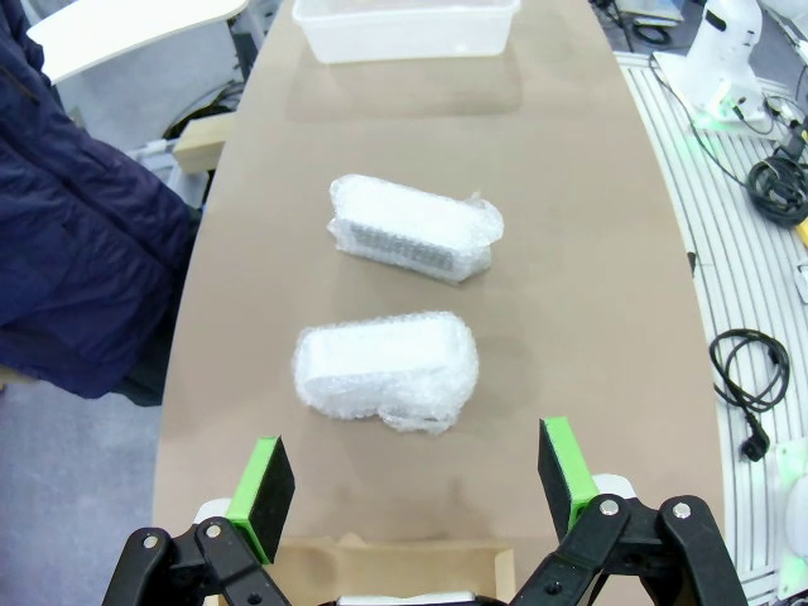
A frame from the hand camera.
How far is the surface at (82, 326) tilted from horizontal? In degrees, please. 75
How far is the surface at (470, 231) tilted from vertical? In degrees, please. 85
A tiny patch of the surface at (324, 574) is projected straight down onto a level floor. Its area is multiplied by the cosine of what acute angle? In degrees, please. 1
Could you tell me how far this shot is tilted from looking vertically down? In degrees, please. 24
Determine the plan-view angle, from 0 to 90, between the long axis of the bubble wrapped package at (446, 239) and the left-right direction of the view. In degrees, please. 17
